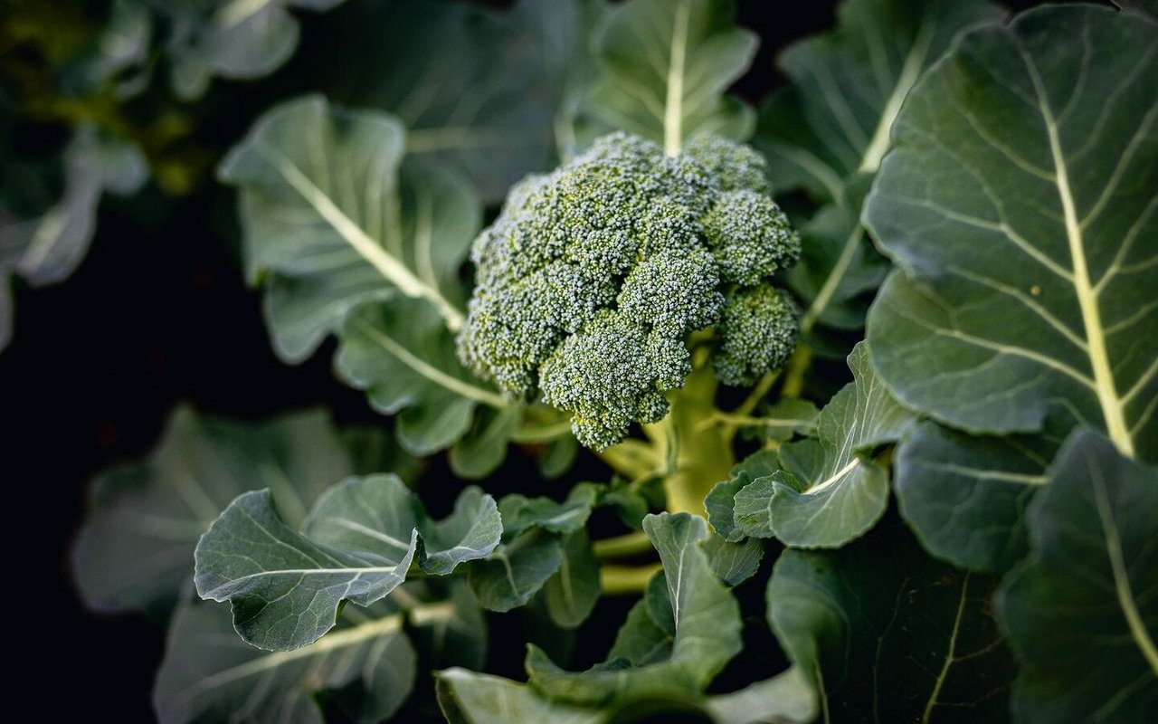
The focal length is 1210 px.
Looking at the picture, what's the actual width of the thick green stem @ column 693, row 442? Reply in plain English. Somewhere near 0.031 meters.
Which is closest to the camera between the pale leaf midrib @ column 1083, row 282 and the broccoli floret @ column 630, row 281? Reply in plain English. The closer one is the pale leaf midrib.
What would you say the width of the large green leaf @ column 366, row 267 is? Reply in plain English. About 0.098 meters across.
